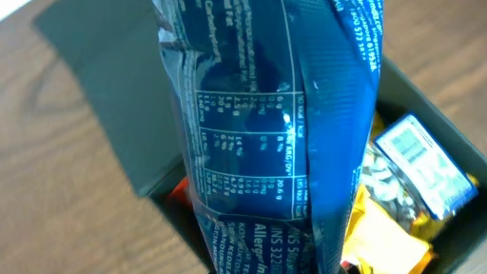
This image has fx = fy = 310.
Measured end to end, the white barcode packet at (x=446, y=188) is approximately 3 inches.
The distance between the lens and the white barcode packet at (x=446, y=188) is 9 inches.
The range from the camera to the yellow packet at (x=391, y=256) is 8 inches.
